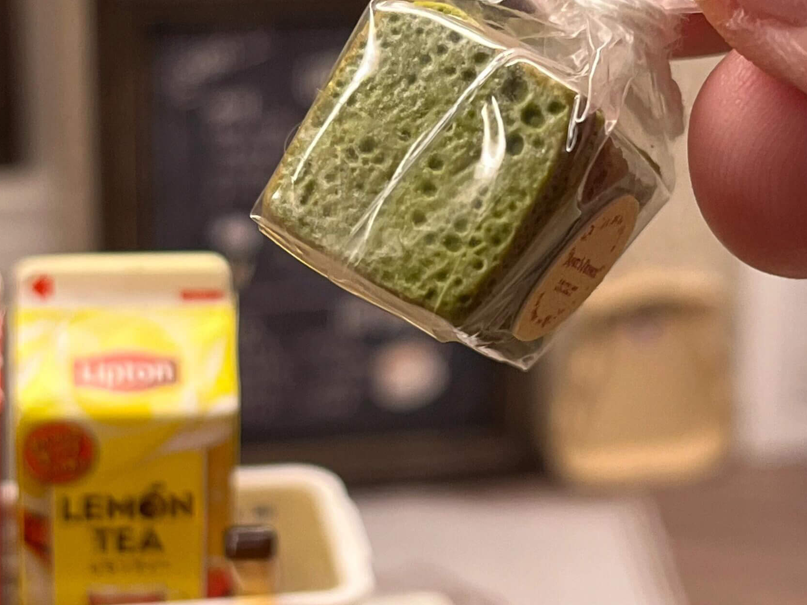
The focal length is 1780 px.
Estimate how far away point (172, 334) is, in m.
0.133
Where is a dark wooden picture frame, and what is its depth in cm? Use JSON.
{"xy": [134, 185], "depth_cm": 21.2}
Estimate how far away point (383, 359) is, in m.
0.228
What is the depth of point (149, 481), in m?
0.129
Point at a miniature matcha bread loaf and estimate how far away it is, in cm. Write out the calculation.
Pixel: (429, 158)
Opposite edges: (318, 250), (543, 70)
Size in the image = sqrt((543 - 318)^2 + (250 - 70)^2) = 288 px
Actual size: about 1.8 cm
Distance = focal length * actual size / size in the image = 1780 * 1.8 / 288 = 11.1 cm
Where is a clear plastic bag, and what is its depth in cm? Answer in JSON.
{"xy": [522, 98], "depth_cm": 10.8}
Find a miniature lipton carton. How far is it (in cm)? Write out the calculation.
Pixel: (124, 425)
Opposite edges: (118, 603), (130, 256)
Size in the image = sqrt((130 - 118)^2 + (603 - 256)^2) = 347 px
Actual size: about 2.5 cm
Distance = focal length * actual size / size in the image = 1780 * 2.5 / 347 = 12.8 cm
